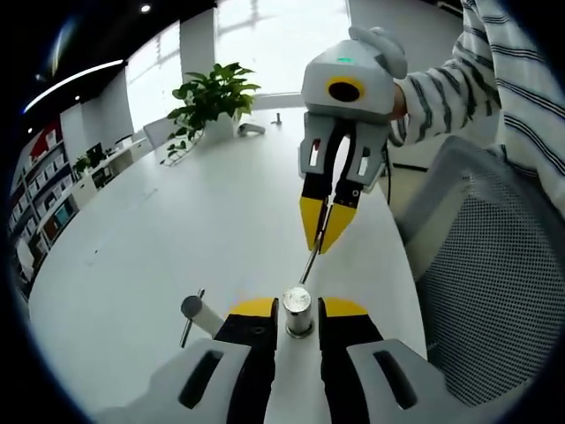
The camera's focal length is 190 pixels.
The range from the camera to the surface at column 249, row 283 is 198 millimeters.
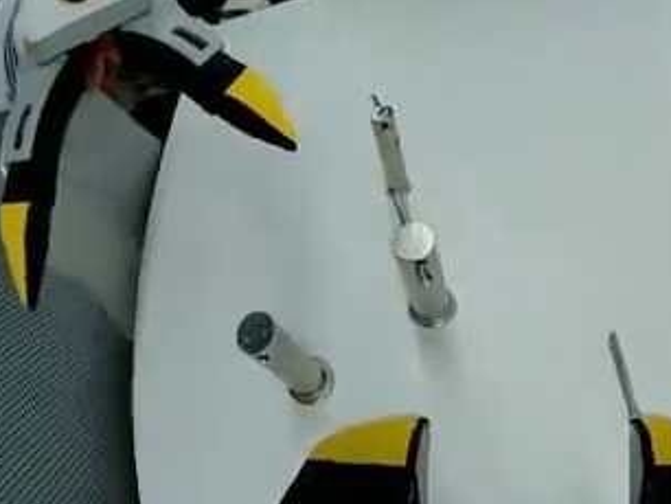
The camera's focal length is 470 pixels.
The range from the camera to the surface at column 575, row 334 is 206 millimeters.
